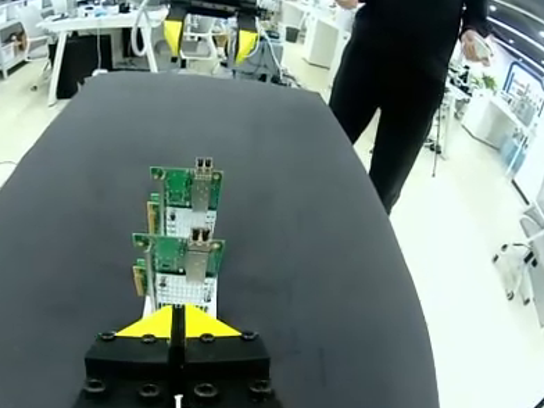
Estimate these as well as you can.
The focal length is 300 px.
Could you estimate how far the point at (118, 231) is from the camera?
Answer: 35.2 cm
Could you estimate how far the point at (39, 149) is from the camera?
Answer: 42.5 cm
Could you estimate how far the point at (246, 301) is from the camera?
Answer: 32.8 cm
